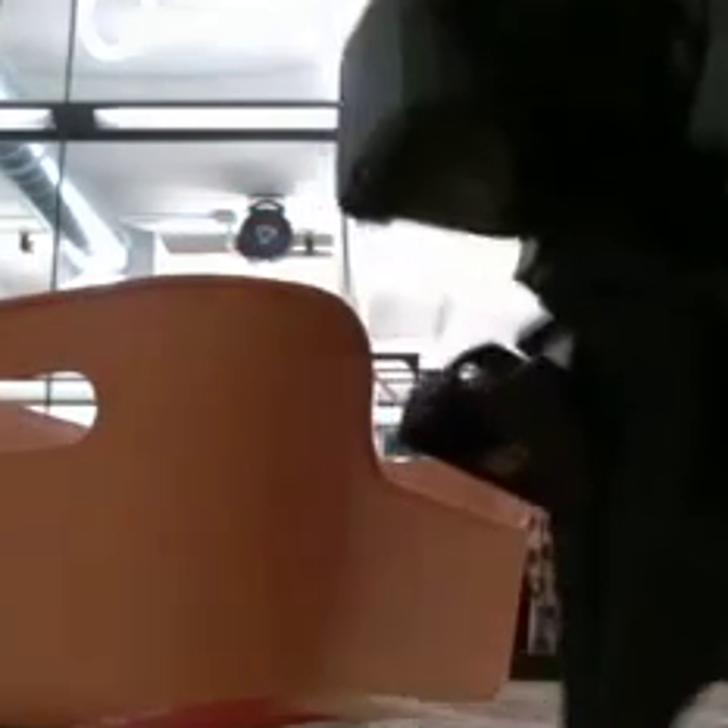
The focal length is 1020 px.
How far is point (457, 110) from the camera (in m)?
0.174
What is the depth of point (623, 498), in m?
0.178
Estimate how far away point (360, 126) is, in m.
0.187
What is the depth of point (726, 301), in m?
0.158
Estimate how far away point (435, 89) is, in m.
0.164
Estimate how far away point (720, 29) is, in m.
0.181
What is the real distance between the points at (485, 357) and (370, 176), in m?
0.067
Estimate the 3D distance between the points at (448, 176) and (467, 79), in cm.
3.1
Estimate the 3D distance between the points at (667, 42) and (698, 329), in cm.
5.3
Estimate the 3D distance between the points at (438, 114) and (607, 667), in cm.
9.8
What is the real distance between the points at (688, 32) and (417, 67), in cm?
5.7
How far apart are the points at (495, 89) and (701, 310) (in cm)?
4.9
